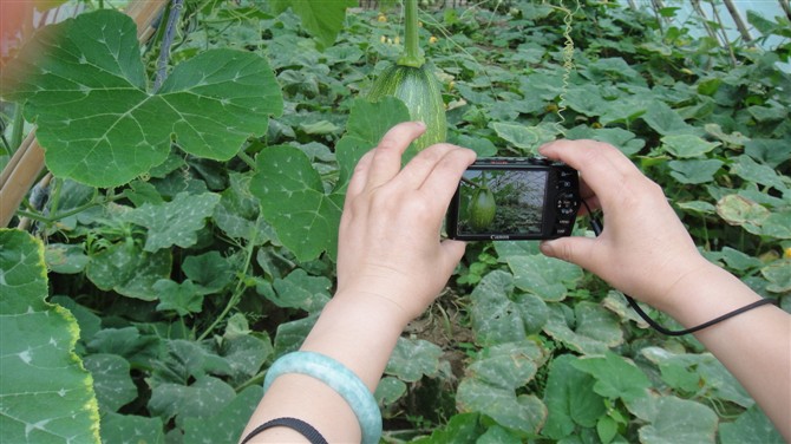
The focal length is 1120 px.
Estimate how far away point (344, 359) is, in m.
0.718
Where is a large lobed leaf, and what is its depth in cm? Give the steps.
Location: (307, 188)
Edge pixels: (275, 230), (389, 98)
Apparent size = √((389 − 275)² + (230 − 98)²) = 174 px
True size ≈ 14.2 cm
Depth = focal length × true size / apparent size = 1120 × 14.2 / 174 = 91.4 cm
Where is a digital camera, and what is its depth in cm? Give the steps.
Location: (514, 201)
Edge pixels: (448, 210), (579, 191)
Apparent size = √((579 − 448)² + (210 − 191)²) = 132 px
True size ≈ 10.2 cm
Depth = focal length × true size / apparent size = 1120 × 10.2 / 132 = 86.5 cm
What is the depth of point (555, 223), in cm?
87.6
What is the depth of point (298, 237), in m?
0.899
